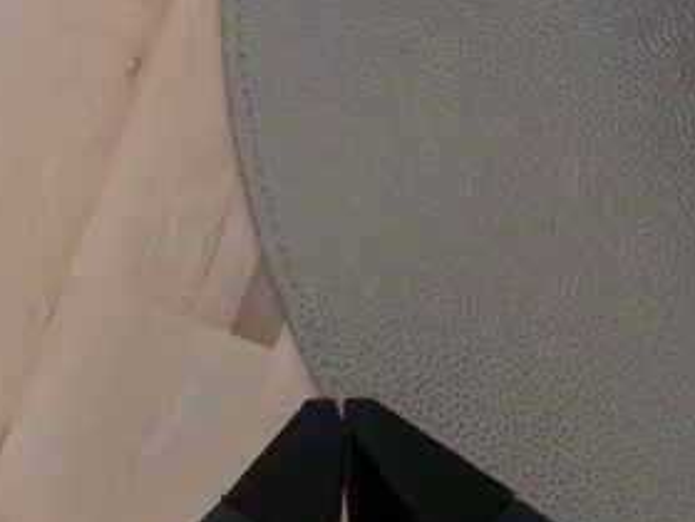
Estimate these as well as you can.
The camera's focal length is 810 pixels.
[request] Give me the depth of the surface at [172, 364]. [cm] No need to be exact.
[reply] around 15 centimeters
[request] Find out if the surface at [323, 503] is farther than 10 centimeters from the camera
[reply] nope
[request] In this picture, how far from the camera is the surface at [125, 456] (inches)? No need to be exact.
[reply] around 6 inches
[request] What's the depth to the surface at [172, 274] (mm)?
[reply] around 157 millimeters
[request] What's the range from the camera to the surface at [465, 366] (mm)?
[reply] around 157 millimeters
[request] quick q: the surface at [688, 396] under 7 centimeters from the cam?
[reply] nope
